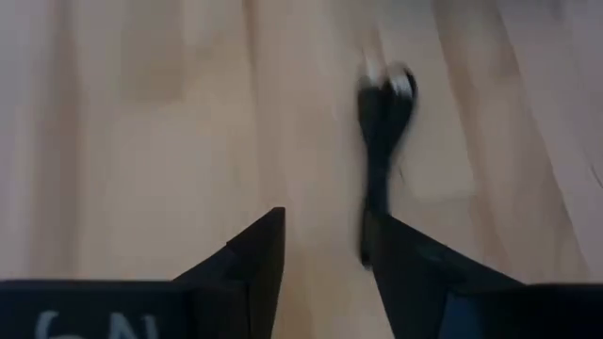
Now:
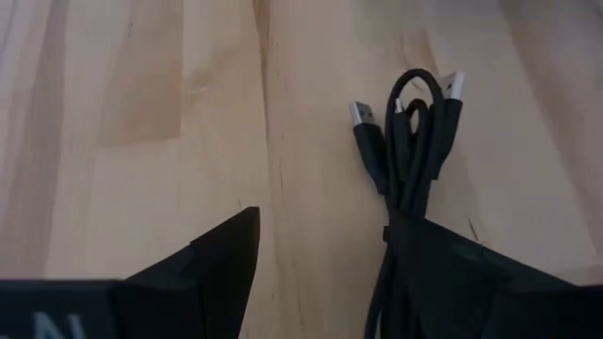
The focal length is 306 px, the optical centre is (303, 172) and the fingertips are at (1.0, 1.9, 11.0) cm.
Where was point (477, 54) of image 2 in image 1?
[414, 45]
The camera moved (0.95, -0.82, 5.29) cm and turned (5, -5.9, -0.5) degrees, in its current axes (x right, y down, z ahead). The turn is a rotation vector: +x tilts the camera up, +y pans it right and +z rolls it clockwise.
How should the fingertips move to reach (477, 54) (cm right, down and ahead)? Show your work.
Same point in image 1: (414, 45)
Lens distortion: small
With the camera's turn undone = (414, 45) rotated by (-5, 5.9, 0.5) degrees = (448, 72)
Disparity in x = 448 - 477 = -29 px
Pixels from centre = 448 - 303 = 145 px
Depth = (focal length × move right - pixels from centre × move ahead) / disparity = (306 × 0.95 - 145 × 5.29) / (-29) = (290.7 - 767.05) / (-29) = -476.35 / (-29) = 16.4 cm
Right of the camera = (x - centre x) × depth / focal length = (477 - 303) × 16.4 / 306 = 9.3 cm
Down from the camera = (y - centre y) × depth / focal length = (54 - 172) × 16.4 / 306 = -6.3 cm
From the fingertips = (right, down, depth) - fingertips = (9.3, -6.3, 16.4) - (1.0, 1.9, 11.0) = (8.3, -8.2, 5.4) cm
Would closing now pinch that exact spot? no
